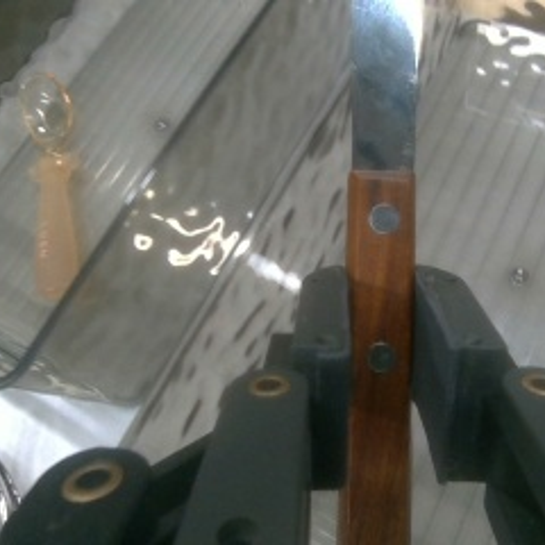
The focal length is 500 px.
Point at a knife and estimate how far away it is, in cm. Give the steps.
Pixel: (380, 300)
Edges: (349, 271), (413, 273)
Apparent size = √((413 - 349)² + (273 - 271)²) = 64 px
True size ≈ 1.1 cm
Distance from the camera = focal length × true size / apparent size = 500 × 1.1 / 64 = 8.6 cm
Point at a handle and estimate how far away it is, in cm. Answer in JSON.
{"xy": [57, 241], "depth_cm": 24.0}
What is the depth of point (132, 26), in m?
0.293
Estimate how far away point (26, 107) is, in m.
0.268
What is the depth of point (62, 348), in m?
0.153
